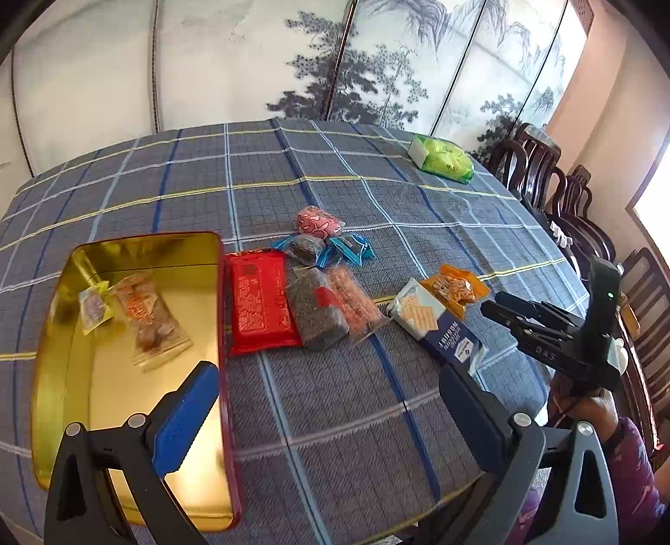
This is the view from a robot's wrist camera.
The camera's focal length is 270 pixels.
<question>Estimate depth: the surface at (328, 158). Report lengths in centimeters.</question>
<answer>45.8 cm</answer>
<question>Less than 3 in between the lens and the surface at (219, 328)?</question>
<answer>no</answer>
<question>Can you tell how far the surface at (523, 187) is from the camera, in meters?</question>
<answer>1.130 m</answer>
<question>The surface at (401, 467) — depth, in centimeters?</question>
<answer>17.2 cm</answer>
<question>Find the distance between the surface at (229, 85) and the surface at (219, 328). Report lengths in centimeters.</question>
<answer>68.2 cm</answer>
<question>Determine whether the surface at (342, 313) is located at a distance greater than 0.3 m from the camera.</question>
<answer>no</answer>
